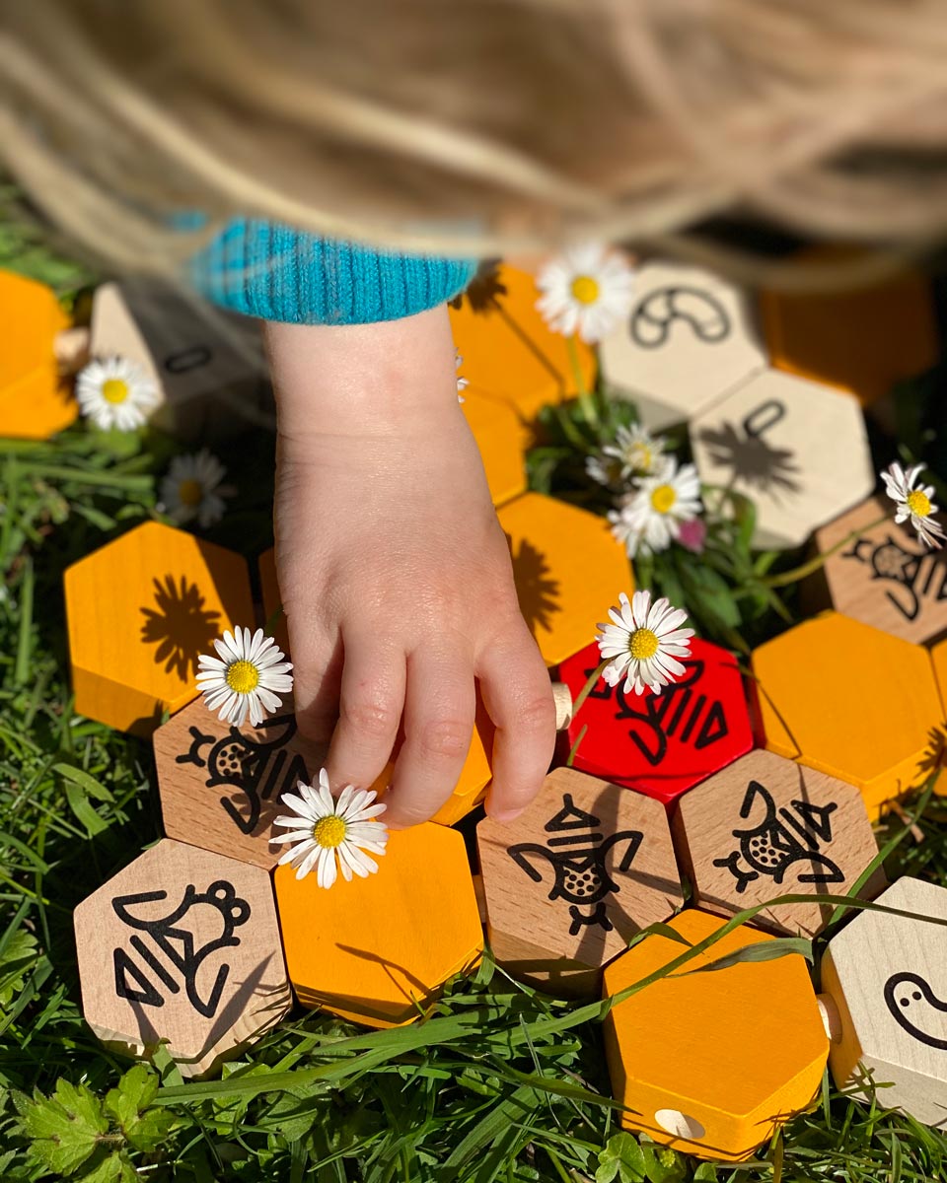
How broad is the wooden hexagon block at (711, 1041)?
Approximately 0.048 m.

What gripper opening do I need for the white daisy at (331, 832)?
The white daisy at (331, 832): about 0.024 m.

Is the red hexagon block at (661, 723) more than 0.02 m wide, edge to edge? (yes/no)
Yes.

